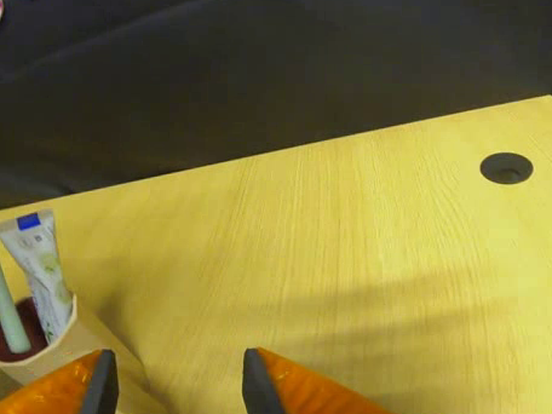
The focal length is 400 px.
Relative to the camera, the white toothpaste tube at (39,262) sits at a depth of 179mm.
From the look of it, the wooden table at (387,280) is 273mm from the camera.
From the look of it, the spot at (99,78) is 408mm from the camera.
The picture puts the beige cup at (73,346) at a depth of 186mm.
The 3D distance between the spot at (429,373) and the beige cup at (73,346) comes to 205mm.
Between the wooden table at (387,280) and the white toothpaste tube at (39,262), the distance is 229mm.
